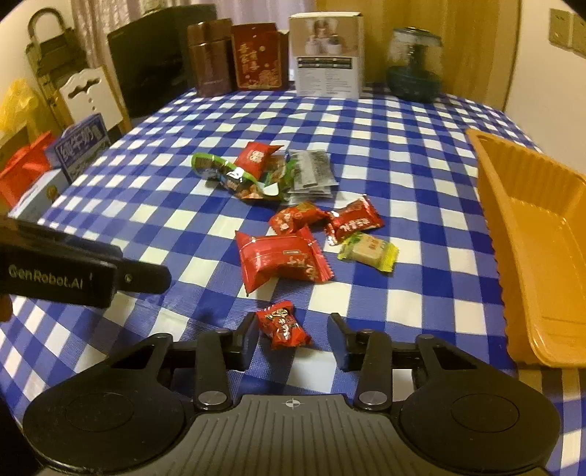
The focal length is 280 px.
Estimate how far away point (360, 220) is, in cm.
23.5
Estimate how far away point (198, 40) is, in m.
0.458
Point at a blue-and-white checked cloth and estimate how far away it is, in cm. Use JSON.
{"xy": [141, 199], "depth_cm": 30.1}
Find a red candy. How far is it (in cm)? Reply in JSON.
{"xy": [359, 215], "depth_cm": 23.7}
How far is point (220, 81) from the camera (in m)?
0.537
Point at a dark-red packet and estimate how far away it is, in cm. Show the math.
Pixel: (277, 321)
Endpoints: (267, 335), (296, 320)
Apparent span = sqrt((296 - 267)^2 + (335 - 320)^2) = 33 px
Physical span ≈ 2.1 cm
Depth = focal length * physical span / apparent span = 280 * 2.1 / 33 = 17.8 cm
